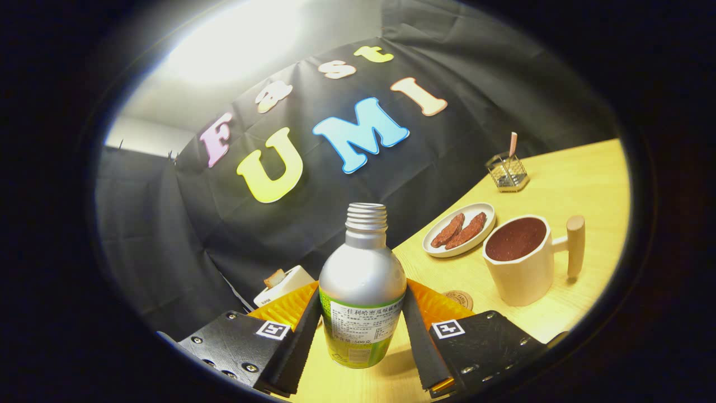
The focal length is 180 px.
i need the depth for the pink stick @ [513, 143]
34.7cm
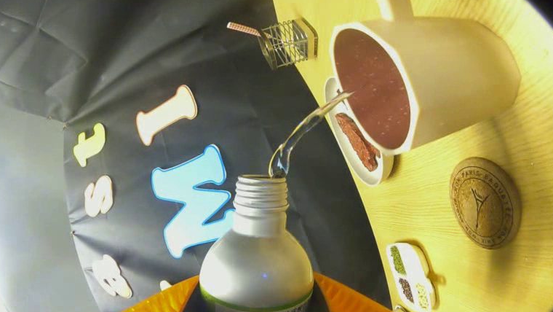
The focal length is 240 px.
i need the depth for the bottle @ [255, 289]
9.1cm
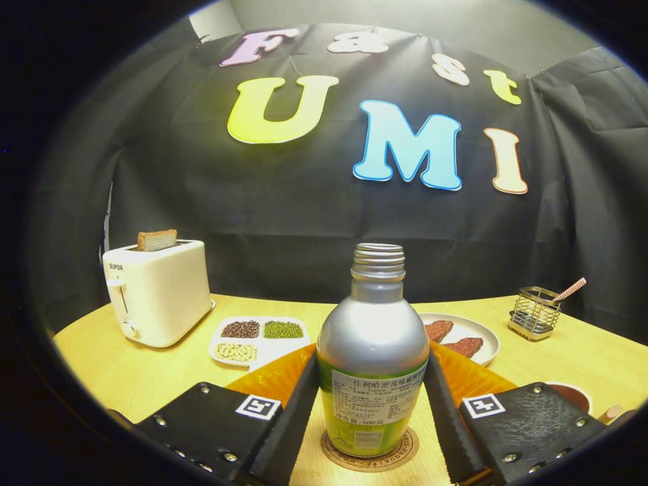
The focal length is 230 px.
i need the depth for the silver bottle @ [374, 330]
10.1cm
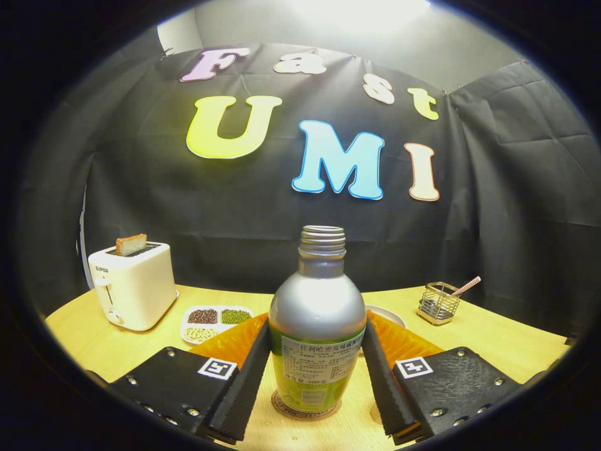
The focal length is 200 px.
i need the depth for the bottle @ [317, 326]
9.5cm
